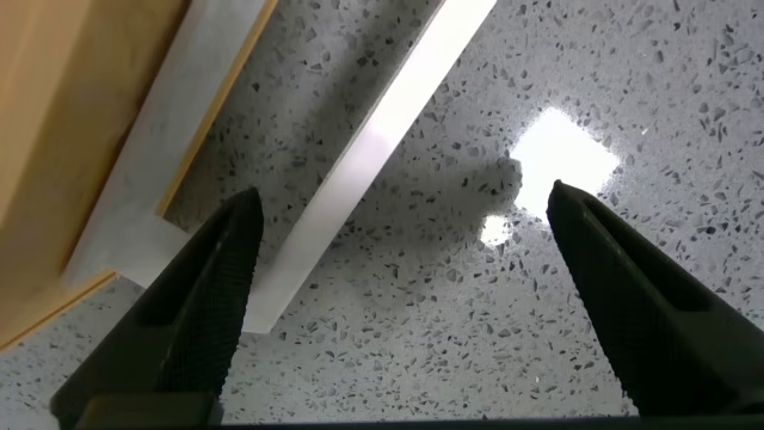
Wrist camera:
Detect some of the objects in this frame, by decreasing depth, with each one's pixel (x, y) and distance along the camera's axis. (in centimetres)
1. white strip: [124, 233]; 11.1 cm
2. white strip: [451, 28]; 9.4 cm

